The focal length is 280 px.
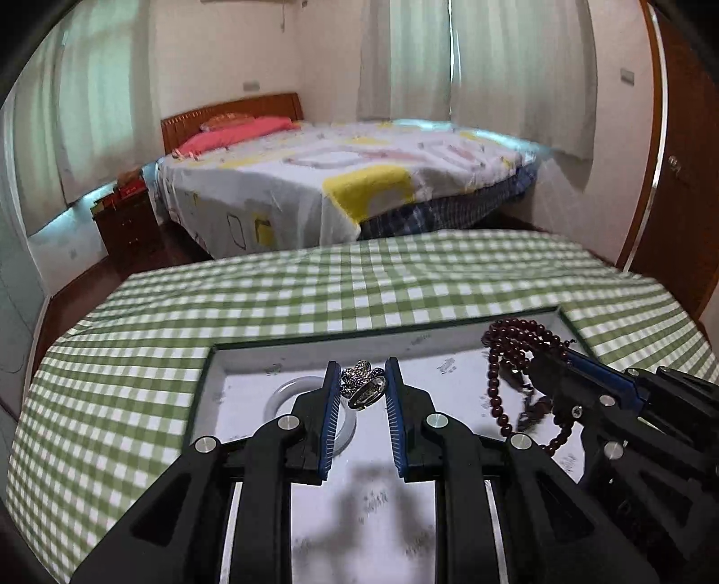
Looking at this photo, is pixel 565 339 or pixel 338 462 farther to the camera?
pixel 565 339

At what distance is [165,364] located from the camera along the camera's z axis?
230mm

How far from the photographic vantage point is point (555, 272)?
332 mm

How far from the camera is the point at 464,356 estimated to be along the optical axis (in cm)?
23.1

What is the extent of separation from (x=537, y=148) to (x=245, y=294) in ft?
5.458

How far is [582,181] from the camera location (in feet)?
3.507

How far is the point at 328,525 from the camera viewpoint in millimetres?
129

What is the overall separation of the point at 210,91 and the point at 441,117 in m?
1.906

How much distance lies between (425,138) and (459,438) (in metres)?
1.248

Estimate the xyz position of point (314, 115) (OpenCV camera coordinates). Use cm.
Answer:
(-46.3, -176.1, 216.6)

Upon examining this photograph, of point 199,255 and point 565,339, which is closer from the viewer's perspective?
point 565,339

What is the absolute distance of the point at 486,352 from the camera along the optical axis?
23.2 cm

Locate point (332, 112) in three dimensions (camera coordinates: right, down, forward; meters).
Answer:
(-0.272, -1.671, 2.025)

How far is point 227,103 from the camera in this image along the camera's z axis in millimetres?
1695

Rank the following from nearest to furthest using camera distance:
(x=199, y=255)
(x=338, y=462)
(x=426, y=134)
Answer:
(x=338, y=462)
(x=426, y=134)
(x=199, y=255)

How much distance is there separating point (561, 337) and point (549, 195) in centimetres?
152.5

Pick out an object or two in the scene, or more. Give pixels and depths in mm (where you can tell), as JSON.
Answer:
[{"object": "green checked cloth", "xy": [314, 292], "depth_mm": 312}, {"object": "white bangle", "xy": [282, 395]}, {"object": "jewelled flower", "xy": [360, 381], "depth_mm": 116}, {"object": "bed", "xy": [359, 179], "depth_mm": 468}, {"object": "brown door", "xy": [683, 157]}, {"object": "dark nightstand", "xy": [126, 215]}]

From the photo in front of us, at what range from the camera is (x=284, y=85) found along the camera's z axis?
2006 millimetres
